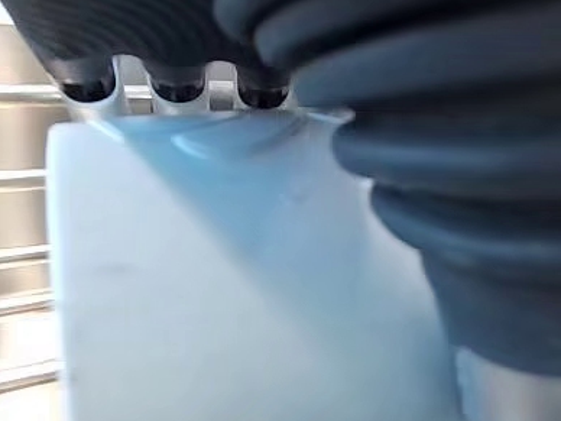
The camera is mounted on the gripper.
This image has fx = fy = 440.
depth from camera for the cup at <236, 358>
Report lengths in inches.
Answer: The depth is 2.8 inches.
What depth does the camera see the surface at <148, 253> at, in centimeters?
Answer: Roughly 7.7 centimeters.
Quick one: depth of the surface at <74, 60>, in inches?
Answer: 3.5 inches or so.
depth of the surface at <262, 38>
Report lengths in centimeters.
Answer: Roughly 6.7 centimeters from the viewpoint.
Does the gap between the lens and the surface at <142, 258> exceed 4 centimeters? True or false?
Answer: true
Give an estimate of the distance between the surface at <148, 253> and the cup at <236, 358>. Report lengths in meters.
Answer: Close to 0.024 meters.
